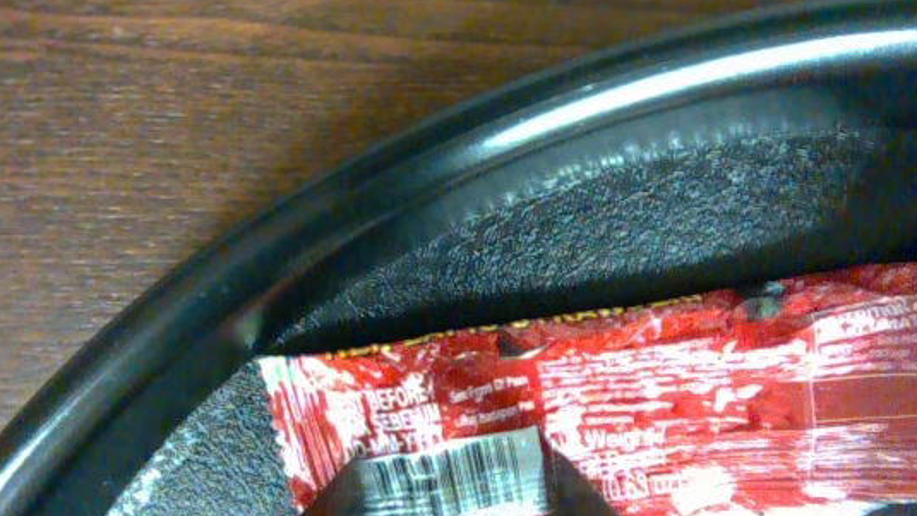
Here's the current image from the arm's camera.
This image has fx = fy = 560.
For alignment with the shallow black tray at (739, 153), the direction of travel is right.
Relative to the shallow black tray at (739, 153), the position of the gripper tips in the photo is lower.
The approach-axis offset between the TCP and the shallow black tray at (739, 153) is 0.018 metres.
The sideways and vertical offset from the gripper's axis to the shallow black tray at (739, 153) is 0.045 metres right and 0.052 metres up.
